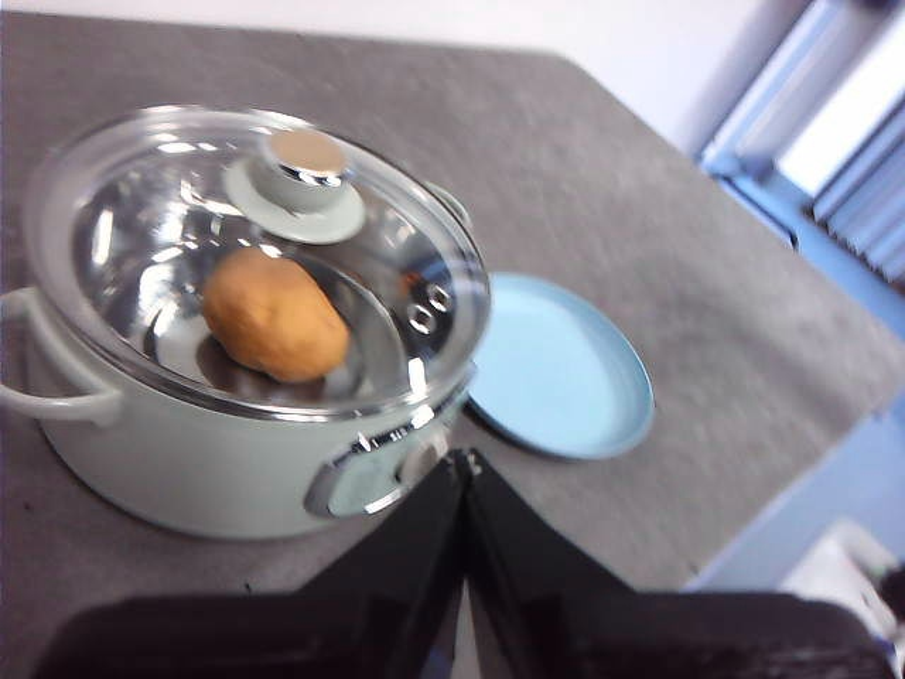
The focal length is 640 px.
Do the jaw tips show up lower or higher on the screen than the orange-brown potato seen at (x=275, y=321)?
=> lower
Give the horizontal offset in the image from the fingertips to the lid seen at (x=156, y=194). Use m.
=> left 0.180 meters
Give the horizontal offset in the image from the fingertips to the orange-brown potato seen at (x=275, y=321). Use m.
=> left 0.104 meters
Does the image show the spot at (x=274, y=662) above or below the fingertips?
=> below
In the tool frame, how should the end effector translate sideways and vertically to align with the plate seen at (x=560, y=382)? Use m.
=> right 0.085 meters, down 0.159 meters
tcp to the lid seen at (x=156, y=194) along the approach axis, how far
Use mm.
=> 270 millimeters
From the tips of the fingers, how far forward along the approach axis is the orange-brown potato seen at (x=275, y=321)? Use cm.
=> 22.1 centimeters
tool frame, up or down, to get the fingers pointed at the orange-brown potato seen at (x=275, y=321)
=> down
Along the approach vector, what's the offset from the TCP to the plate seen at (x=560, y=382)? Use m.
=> 0.397 meters
